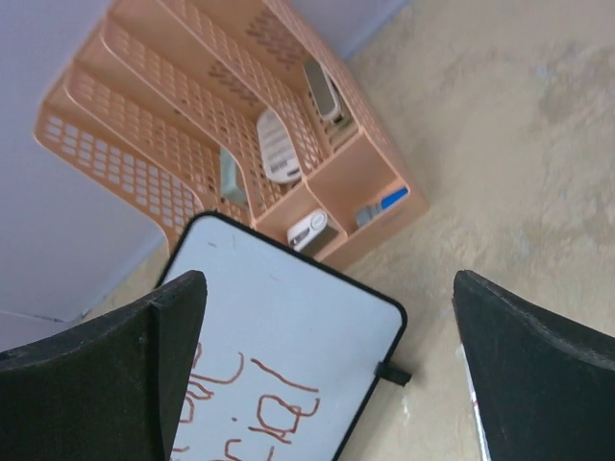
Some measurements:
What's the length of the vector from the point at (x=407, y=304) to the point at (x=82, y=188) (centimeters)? Best guess: 57.3 centimeters.
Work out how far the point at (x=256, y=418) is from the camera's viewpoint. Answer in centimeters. Close to 36.3 centimeters.
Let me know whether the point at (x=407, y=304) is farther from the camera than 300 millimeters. Yep
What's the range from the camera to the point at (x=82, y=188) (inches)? That's 27.8 inches.
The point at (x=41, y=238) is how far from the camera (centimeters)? Maybe 76.1 centimeters.
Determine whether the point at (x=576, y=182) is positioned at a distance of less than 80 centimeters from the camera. Yep
